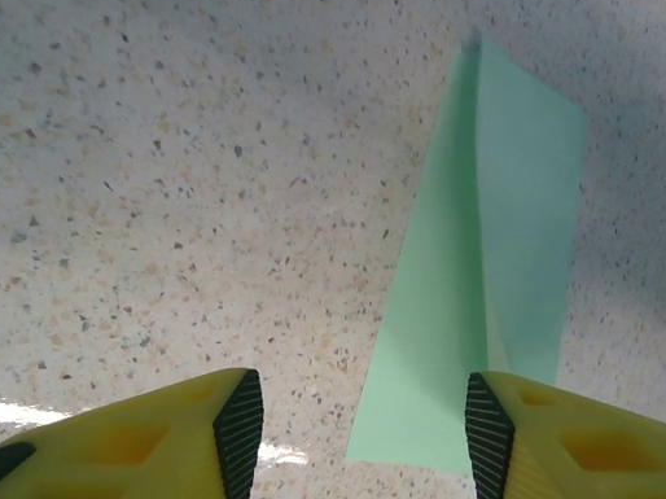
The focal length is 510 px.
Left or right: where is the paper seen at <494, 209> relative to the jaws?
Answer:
Going by the photo, right.
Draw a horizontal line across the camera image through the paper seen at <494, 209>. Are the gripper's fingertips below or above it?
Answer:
In the camera image, the gripper's fingertips are below the paper seen at <494, 209>.
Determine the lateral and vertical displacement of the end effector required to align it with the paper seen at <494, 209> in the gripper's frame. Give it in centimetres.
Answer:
Move 6.3 cm to the right and 4.1 cm down.
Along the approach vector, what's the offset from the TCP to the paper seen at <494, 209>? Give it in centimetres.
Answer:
Approx. 15.5 cm.
